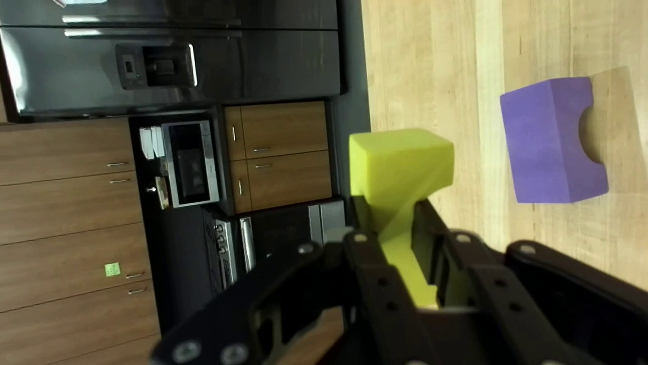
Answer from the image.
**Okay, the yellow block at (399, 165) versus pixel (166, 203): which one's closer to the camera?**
The yellow block at (399, 165)

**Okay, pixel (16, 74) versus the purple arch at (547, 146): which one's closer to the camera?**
The purple arch at (547, 146)

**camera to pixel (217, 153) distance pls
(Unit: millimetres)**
~2422 millimetres

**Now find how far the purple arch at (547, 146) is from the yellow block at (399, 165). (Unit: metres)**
~0.136 metres

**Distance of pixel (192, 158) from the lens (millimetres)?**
~2547 millimetres

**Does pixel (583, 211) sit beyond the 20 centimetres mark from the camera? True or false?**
True

